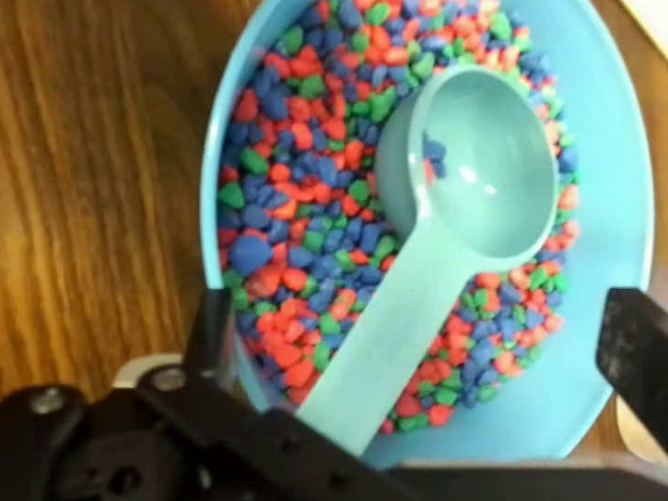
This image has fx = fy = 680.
Question: Depth check: is the surface at column 660, row 140 in front of the surface at column 384, row 67 from the camera's point of view? Yes or no?
Answer: No

Question: What's farther from the viewpoint: the surface at column 556, row 293 or the surface at column 469, row 463?
Answer: surface at column 556, row 293

Question: Estimate how far from the lens the surface at column 116, row 318 is. Answer in m. Just the number.
Answer: 0.207

Question: I'd like to know the distance between the surface at column 384, row 67 and the surface at column 556, row 293. Answer in m. Just the number.
Answer: 0.115

Question: Can you tell how far the surface at column 269, row 261 is from the camera in m? Just the number.
Answer: 0.212

